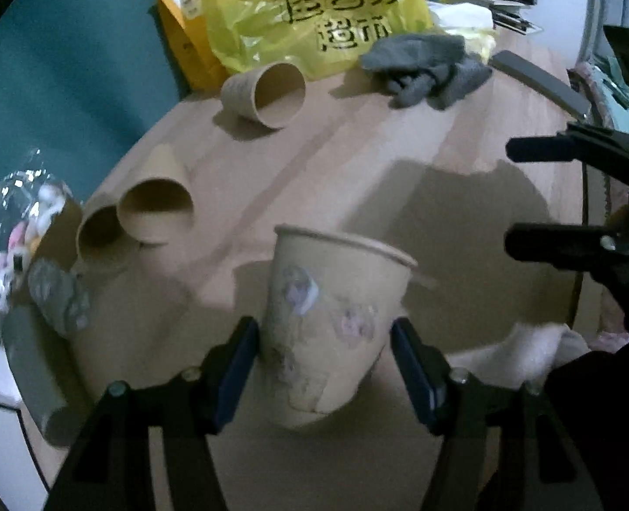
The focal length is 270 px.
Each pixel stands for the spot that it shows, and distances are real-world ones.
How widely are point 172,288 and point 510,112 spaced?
39.5cm

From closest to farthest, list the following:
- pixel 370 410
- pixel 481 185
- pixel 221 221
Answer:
pixel 370 410, pixel 481 185, pixel 221 221

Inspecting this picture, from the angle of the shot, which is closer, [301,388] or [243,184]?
[301,388]

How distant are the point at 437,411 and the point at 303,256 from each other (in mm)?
73

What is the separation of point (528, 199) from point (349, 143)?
171 millimetres

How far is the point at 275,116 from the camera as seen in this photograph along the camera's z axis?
10.80 inches

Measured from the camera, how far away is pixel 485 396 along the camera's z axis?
62 mm

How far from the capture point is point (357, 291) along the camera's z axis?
97 millimetres

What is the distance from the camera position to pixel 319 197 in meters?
0.214

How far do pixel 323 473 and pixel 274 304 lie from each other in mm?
115

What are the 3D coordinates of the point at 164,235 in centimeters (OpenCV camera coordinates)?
(-14.7, -2.0, 23.3)

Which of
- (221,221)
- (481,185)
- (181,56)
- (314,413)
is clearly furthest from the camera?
(181,56)

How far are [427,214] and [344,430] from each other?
15.9 centimetres

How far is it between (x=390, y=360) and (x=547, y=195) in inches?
7.81

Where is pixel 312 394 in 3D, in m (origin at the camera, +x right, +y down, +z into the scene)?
(-0.001, 0.054, 0.094)

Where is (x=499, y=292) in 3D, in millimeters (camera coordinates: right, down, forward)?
(124, 24, 148)

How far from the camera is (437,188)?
193mm

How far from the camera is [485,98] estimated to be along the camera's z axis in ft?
0.747

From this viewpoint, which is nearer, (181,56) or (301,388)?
(301,388)

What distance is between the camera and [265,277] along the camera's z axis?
19.2 cm

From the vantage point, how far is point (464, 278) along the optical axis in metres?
0.158

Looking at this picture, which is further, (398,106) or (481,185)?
(398,106)

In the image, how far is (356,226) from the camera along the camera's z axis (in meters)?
0.195
